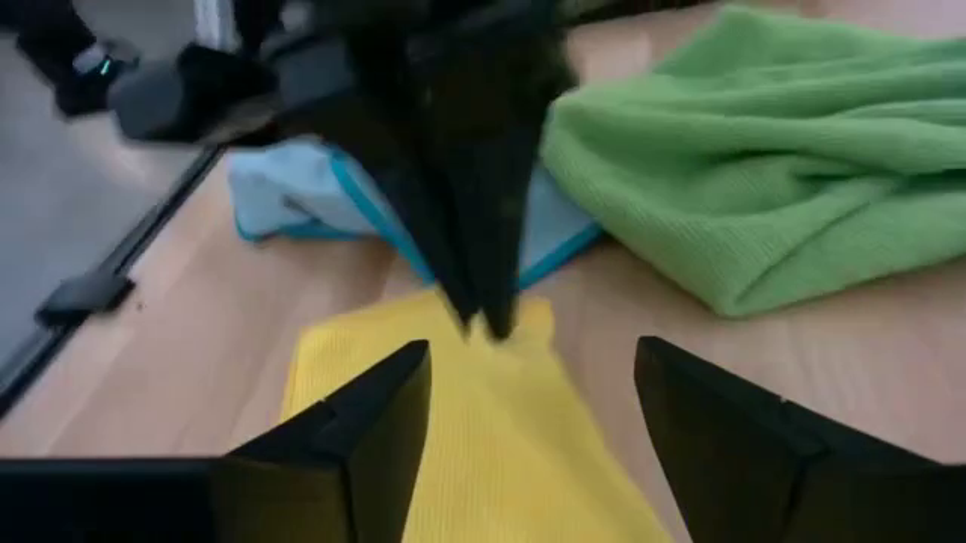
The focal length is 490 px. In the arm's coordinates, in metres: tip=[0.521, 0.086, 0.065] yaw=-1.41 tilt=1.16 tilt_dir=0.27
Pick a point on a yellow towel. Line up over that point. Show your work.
Yellow towel: at (524, 481)
Where the gripper would land: (572, 480)
Offset right in the image ~ -0.015 m
Offset up in the image ~ 0.000 m
Image right, in the arm's axes = (cos(yaw), sin(yaw)) = (cos(-1.41), sin(-1.41)) = (0.160, -0.987)
Image up, in the arm's axes = (-sin(yaw), cos(yaw)) = (0.987, 0.160)
Move = offset right * image right + offset up * image up = -0.015 * (0.160, -0.987) + 0.000 * (0.987, 0.160) = (-0.002, 0.015) m
Target = tip + move = (0.521, 0.086) + (-0.002, 0.015) = (0.519, 0.101) m
Length of the move = sqrt((-0.002)**2 + 0.015**2) = 0.015 m
Lined up before moving (within 0.02 m)? 0.015 < 0.02, so yes
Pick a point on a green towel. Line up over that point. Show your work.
Green towel: at (762, 160)
Where the gripper would land: (572, 480)
Offset right in the image ~ 0.091 m
Offset up in the image ~ 0.101 m
Image right, in the arm's axes = (cos(yaw), sin(yaw)) = (cos(-1.41), sin(-1.41)) = (0.160, -0.987)
Image up, in the arm's axes = (-sin(yaw), cos(yaw)) = (0.987, 0.160)
Move = offset right * image right + offset up * image up = 0.091 * (0.160, -0.987) + 0.101 * (0.987, 0.160) = (0.114, -0.074) m
Target = tip + move = (0.521, 0.086) + (0.114, -0.074) = (0.635, 0.012) m
Length of the move = sqrt(0.114**2 + (-0.074)**2) = 0.136 m
Lined up before moving (within 0.02 m)? 0.136 >= 0.02, so no
